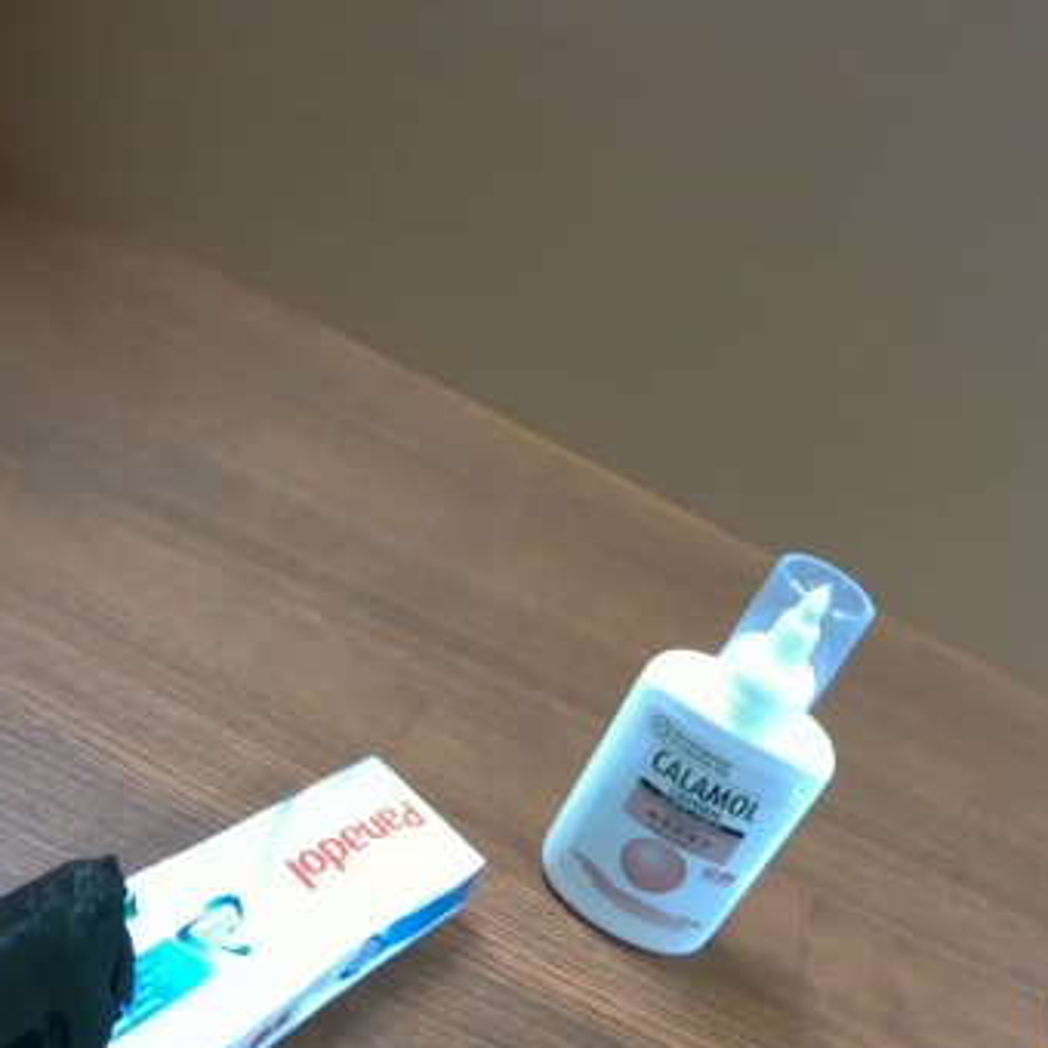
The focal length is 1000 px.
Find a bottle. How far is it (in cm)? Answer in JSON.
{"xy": [701, 790], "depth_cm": 28.9}
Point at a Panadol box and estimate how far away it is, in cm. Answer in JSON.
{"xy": [294, 898], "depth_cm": 25.1}
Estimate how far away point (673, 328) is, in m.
0.588
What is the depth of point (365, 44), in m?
0.556
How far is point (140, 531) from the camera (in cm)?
39.1
